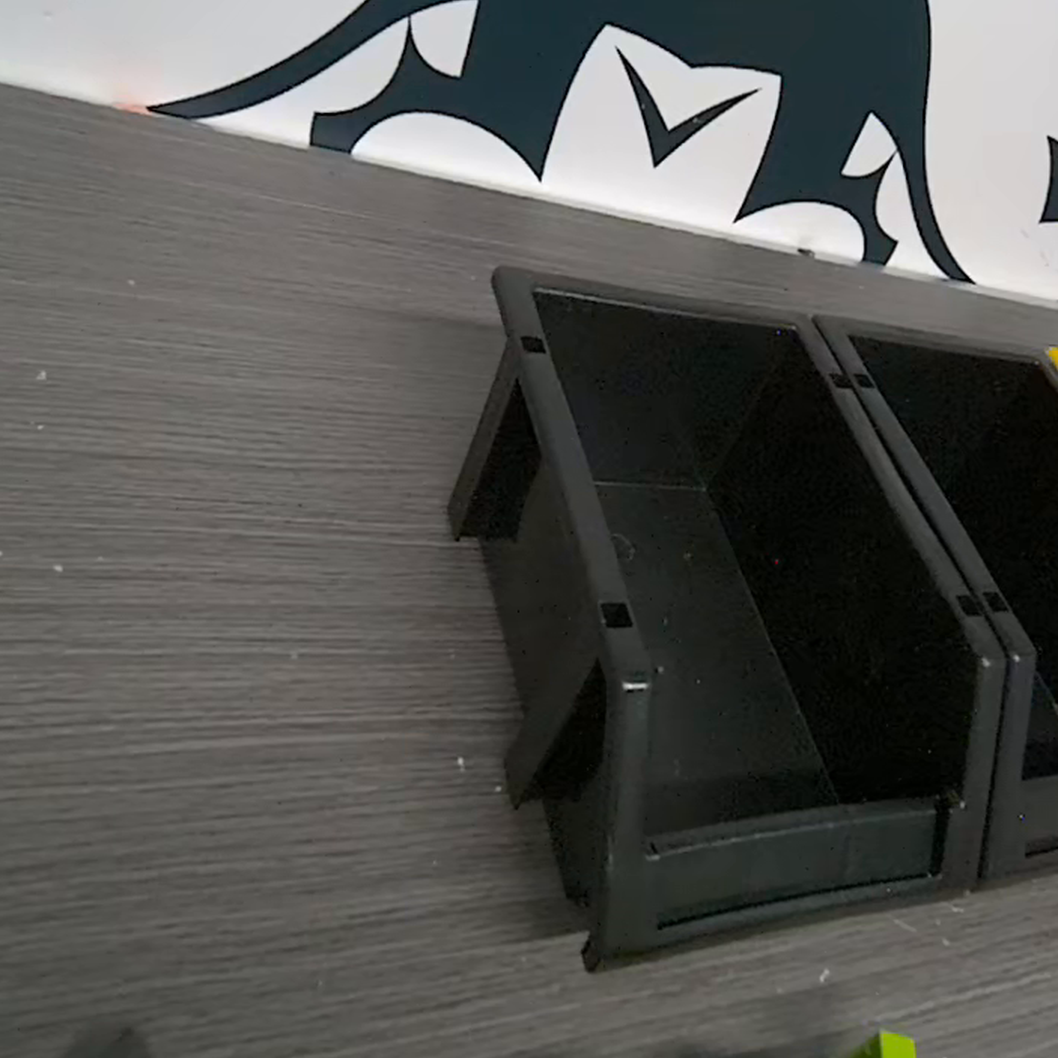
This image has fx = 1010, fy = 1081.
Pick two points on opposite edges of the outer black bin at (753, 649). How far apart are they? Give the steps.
Physical size: about 17.9 cm
Edges: (667, 302), (793, 912)
Size in the image = sqrt((793 - 667)^2 + (912 - 302)^2) = 623 px
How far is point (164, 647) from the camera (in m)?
0.275
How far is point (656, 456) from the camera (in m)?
0.379
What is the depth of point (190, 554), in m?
0.298
